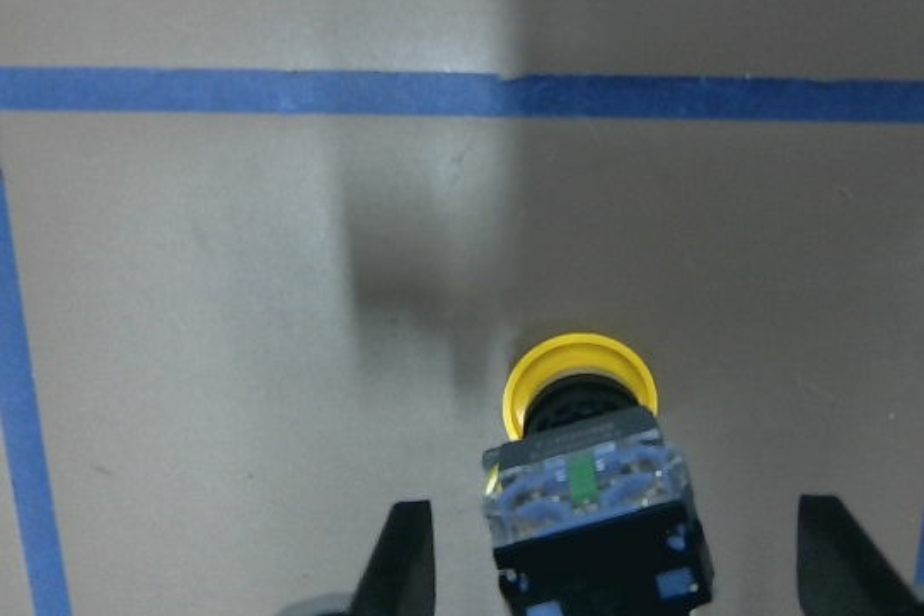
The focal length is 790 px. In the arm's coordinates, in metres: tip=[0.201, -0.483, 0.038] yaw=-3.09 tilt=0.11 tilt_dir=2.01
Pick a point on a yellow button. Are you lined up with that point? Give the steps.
Yellow button: pixel (580, 483)
Where the gripper would land: (611, 531)
Offset right in the picture ≈ -0.007 m
Offset up in the picture ≈ 0.019 m
Picture right, in the arm's axes = (cos(yaw), sin(yaw)) = (cos(-3.09), sin(-3.09)) = (-0.999, -0.052)
Picture up, in the arm's axes = (-sin(yaw), cos(yaw)) = (0.052, -0.999)
Move = offset right × picture right + offset up × picture up = -0.007 × (-0.999, -0.052) + 0.019 × (0.052, -0.999) = (0.008, -0.019) m
New position = tip + move = (0.201, -0.483) + (0.008, -0.019) = (0.209, -0.502) m
Length of the move = √(0.008² + (-0.019)²) = 0.021 m
Lined up (within 0.02 m)? 0.021 ≥ 0.02, so no
